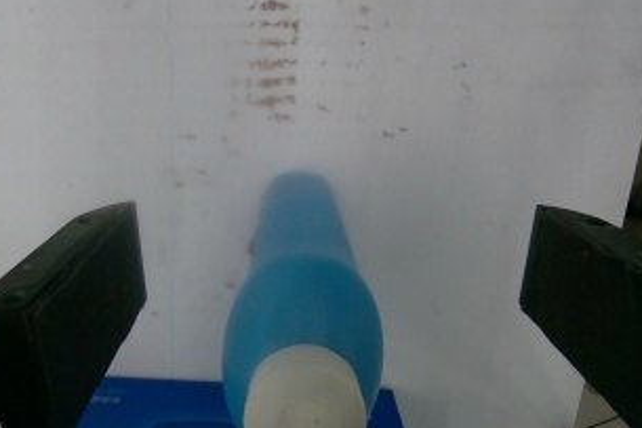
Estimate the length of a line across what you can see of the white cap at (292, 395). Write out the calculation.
Physical size ≈ 2.9 cm
Endpoints: (249, 395), (360, 395)
Size in the image = 360 - 249 = 111 px
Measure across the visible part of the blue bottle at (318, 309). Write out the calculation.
Physical size ≈ 4.6 cm
Endpoints: (232, 309), (375, 309)
Size in the image = 375 - 232 = 143 px
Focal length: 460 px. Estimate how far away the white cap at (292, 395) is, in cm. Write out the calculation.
Distance from the camera = focal length × physical size / size in the image = 460 × 2.9 / 111 = 12.0 cm
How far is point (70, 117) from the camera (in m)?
0.289
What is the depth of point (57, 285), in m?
0.068
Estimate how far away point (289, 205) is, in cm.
23.4
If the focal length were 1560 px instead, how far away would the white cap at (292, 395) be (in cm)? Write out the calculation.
Distance from the camera = focal length × physical size / size in the image = 1560 × 2.9 / 111 = 40.8 cm
